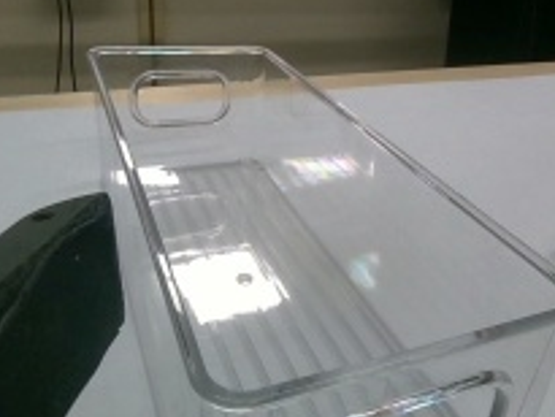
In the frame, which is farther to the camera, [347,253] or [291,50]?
[291,50]

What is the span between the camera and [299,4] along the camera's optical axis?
1690 mm

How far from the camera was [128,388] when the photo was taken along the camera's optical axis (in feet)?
0.710

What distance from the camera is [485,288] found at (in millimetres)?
179

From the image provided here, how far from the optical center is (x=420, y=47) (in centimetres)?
195.8

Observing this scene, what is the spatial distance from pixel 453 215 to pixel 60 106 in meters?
0.393

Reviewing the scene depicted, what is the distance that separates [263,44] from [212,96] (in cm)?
142.0

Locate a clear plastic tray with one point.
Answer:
(301, 247)

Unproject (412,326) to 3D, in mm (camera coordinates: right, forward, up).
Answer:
(53, 226, -45)

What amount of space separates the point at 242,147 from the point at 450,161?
0.144 meters

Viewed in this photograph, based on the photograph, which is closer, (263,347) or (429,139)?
(263,347)

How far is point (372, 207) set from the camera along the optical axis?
0.794 ft

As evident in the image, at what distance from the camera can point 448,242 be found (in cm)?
19.4

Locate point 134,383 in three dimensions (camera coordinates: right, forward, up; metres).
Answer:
(-0.050, 0.219, -0.062)

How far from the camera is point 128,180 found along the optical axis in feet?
0.623

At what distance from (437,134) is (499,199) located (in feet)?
0.336

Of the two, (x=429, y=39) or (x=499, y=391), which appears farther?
(x=429, y=39)

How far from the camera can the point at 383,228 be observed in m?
0.237
